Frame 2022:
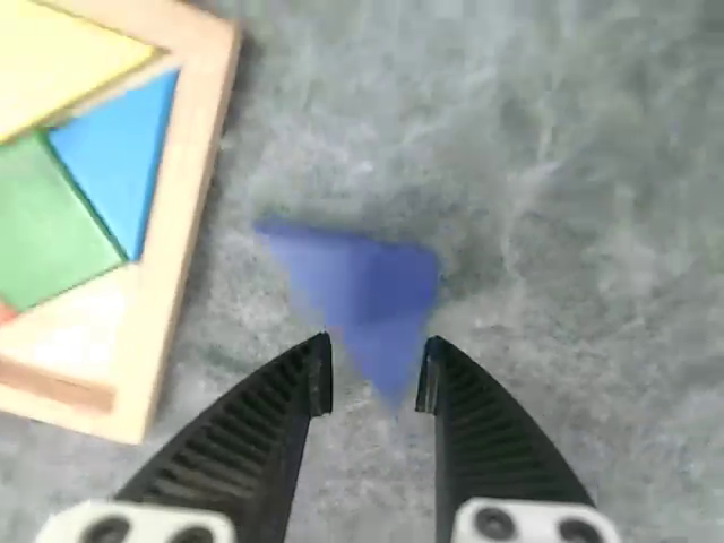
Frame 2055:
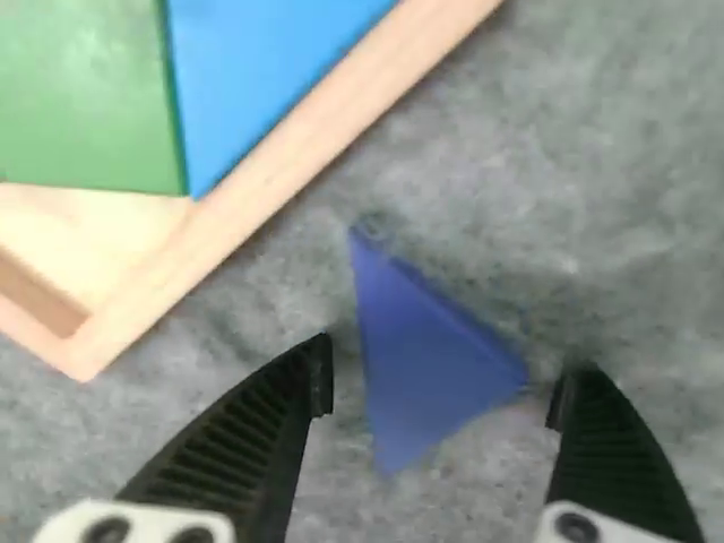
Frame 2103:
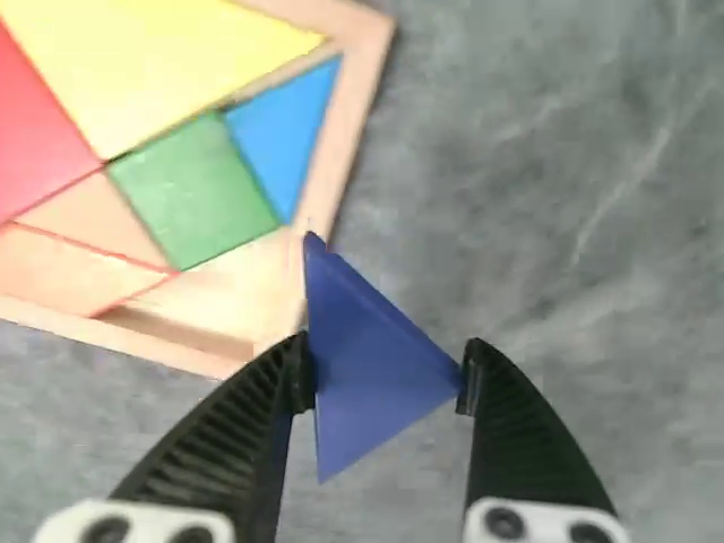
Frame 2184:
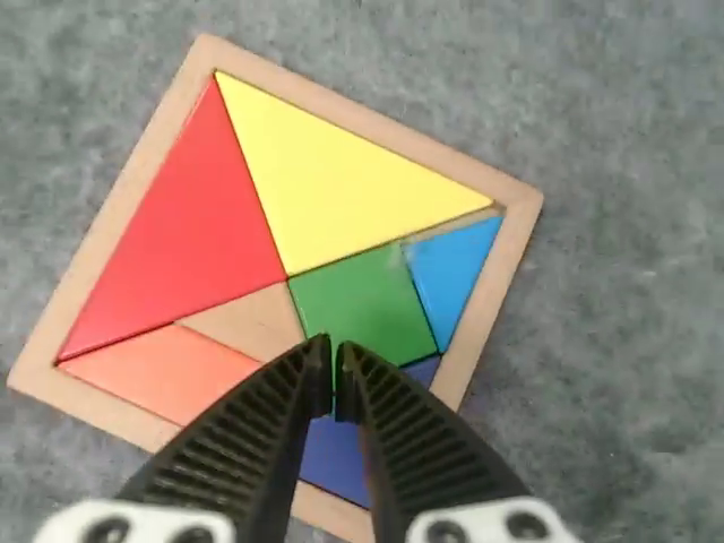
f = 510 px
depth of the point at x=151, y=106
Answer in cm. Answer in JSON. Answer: {"result_cm": 17.4}
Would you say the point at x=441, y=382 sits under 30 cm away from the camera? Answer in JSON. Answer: {"result": true}
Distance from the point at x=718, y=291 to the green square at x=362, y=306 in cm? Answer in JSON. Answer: {"result_cm": 12.0}
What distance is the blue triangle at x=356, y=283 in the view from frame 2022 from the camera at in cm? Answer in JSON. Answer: {"result_cm": 14.6}
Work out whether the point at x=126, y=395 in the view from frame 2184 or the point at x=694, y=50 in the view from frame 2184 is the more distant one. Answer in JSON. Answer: {"result": "point at x=694, y=50 in the view from frame 2184"}
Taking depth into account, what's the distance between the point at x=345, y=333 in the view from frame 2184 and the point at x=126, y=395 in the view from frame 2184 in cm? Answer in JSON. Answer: {"result_cm": 6.8}
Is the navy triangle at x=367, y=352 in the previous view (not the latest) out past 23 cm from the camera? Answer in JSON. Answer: {"result": false}
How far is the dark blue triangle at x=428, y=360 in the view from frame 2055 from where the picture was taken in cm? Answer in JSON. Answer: {"result_cm": 12.9}
